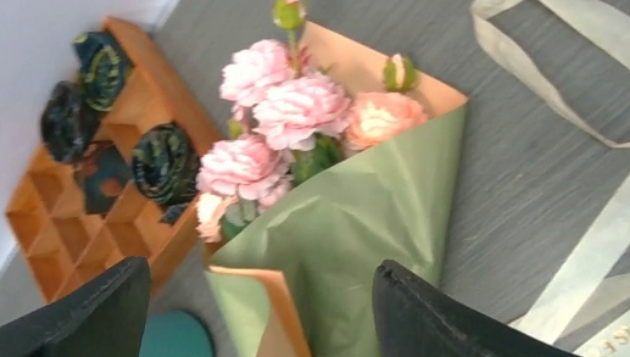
How far is the point at [497, 42] from where the picture was taken? Answer: Around 41.1 cm.
How far is the point at [165, 208] from where the picture was taken? Answer: Around 53.2 cm.
How far is the point at [605, 266] from where the picture was taken? Answer: Around 37.6 cm.
How far is the point at [45, 230] from where the picture was taken? Answer: Around 67.6 cm.
How far is the point at [517, 307] from where the picture was taken? Answer: Around 40.4 cm.
